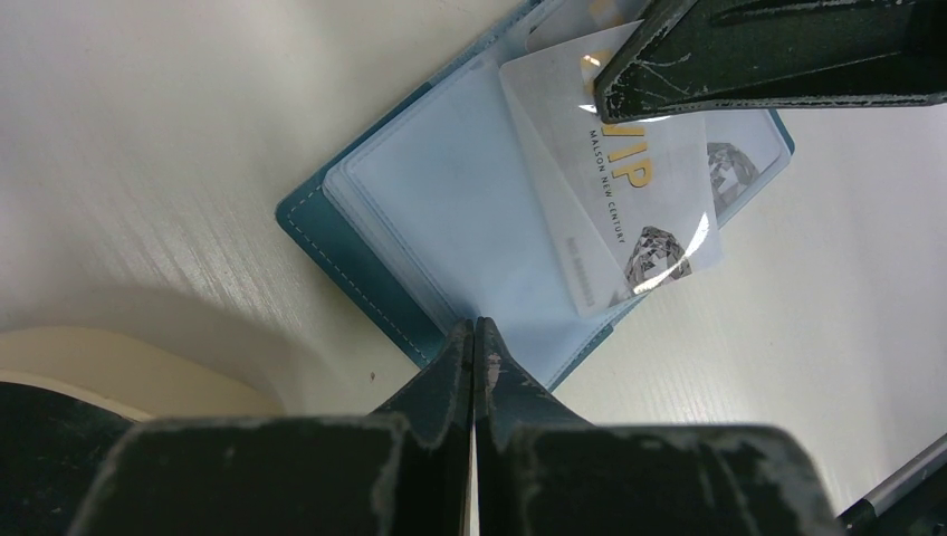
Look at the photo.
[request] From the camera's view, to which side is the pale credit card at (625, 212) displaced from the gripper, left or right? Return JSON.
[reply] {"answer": "right"}
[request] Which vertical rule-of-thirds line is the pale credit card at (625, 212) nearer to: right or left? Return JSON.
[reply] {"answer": "right"}
